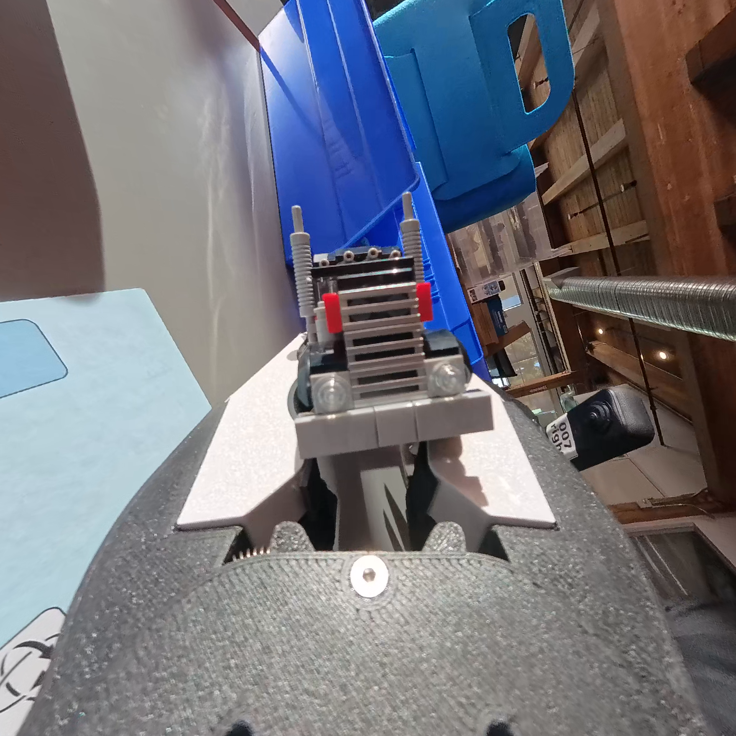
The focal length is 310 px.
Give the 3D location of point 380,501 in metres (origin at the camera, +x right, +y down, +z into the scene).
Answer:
(0.009, 0.103, 0.238)

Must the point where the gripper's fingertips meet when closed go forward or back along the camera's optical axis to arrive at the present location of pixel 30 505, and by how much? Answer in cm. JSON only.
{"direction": "back", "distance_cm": 8.2}

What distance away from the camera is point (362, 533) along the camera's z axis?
7.87 inches

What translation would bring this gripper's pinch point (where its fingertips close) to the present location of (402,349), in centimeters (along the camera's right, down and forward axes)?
(0.8, 1.1, -7.5)

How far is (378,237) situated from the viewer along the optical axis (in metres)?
0.416

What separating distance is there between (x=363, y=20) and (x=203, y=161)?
0.534 feet

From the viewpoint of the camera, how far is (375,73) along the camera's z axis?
0.194 meters

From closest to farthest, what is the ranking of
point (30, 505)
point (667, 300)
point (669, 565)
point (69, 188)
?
point (30, 505) < point (69, 188) < point (667, 300) < point (669, 565)

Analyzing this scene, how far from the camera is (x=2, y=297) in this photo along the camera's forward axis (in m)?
0.078

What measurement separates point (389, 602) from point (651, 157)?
4.279 m

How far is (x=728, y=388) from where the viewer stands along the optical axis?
10.177 feet

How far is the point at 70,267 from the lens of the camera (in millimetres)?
93

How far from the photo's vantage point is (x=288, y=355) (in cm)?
11.5

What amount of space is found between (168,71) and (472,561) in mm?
252

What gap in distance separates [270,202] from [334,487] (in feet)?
0.663

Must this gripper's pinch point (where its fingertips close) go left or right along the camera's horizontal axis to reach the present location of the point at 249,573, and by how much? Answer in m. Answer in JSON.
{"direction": "left", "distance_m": 0.020}

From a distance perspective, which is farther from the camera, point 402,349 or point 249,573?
point 402,349

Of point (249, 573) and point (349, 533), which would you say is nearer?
point (249, 573)

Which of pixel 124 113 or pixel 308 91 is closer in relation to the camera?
pixel 124 113

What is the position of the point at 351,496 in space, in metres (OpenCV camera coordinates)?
(-0.011, 0.084, 0.202)

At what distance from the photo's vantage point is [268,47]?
0.280 meters

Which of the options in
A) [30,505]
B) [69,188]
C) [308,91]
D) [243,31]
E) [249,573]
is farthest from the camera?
[243,31]

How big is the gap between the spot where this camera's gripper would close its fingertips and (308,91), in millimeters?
214

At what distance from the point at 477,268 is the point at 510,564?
1716 mm

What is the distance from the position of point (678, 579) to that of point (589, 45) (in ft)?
20.578

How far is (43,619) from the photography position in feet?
0.220

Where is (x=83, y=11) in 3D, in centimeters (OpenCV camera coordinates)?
(-11.6, -14.5, 12.6)
